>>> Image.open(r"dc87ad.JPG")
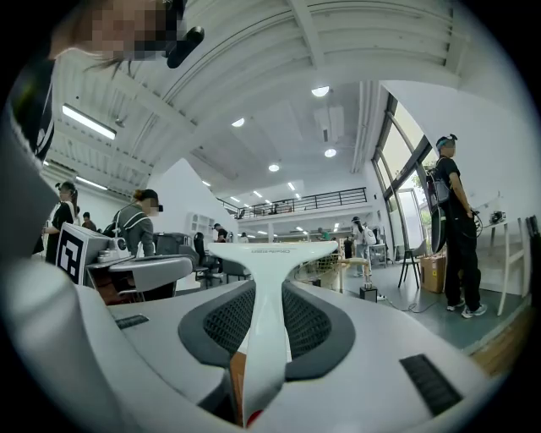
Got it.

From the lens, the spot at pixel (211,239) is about 4.07 m away.
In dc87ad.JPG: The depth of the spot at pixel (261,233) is 7.40 m.
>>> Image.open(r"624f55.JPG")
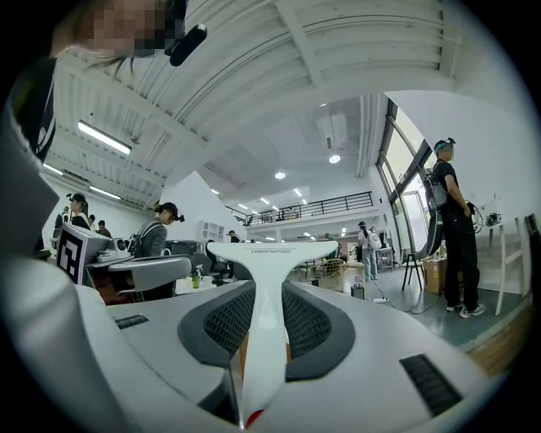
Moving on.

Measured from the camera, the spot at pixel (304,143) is 5.23 m away.
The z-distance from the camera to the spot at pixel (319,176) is 6.84 m.
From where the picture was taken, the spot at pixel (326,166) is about 6.26 m away.
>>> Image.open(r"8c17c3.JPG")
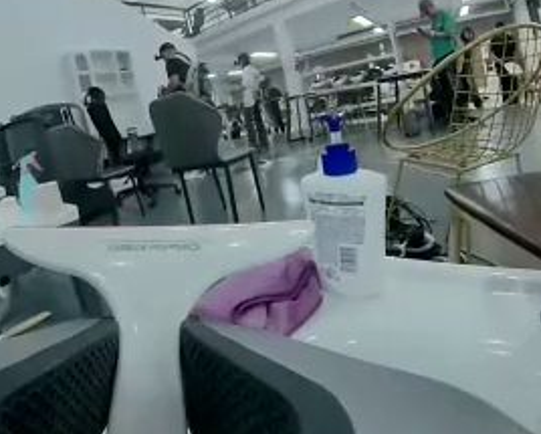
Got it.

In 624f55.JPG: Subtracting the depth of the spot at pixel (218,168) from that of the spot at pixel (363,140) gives -3.00 m.
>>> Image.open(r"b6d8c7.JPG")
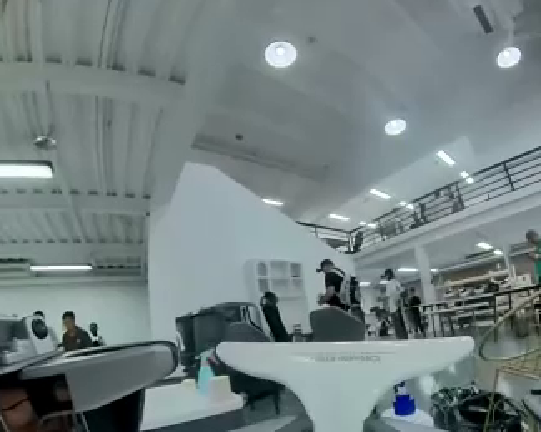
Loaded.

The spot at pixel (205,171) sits 4.45 m from the camera.
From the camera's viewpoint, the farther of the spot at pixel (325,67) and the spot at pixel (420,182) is the spot at pixel (420,182).
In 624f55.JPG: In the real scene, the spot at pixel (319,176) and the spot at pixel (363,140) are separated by 3.23 m, point to point.
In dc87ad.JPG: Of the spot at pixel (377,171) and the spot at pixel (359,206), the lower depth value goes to the spot at pixel (377,171).
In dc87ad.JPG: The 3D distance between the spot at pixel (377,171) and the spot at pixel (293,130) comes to 3.98 m.
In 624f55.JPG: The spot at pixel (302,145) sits 5.32 m from the camera.
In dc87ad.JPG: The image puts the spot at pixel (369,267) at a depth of 0.72 m.
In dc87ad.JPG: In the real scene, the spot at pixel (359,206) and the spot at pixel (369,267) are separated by 5.58 m, point to point.
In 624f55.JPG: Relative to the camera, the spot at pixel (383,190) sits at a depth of 4.31 m.
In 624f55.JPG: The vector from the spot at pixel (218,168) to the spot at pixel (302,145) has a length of 4.72 m.
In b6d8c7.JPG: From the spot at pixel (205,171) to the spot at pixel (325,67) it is 3.14 m.
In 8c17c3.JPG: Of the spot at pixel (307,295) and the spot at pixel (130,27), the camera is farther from the spot at pixel (130,27).
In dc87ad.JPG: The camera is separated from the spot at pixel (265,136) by 5.09 m.
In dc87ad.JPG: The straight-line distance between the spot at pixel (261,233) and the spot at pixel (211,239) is 3.64 m.
